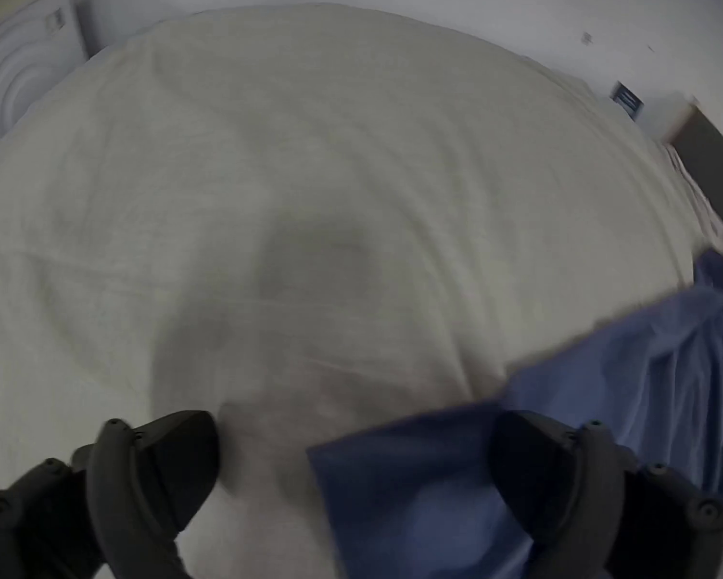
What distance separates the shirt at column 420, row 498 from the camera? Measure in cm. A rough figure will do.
8 centimeters

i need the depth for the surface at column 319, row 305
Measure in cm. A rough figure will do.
10 centimeters

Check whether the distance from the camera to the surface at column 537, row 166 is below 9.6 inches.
yes

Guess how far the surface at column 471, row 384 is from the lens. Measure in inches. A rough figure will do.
4 inches

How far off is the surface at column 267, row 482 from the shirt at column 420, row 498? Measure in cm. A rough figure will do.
5 centimeters

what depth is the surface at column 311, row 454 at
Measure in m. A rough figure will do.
0.08 meters

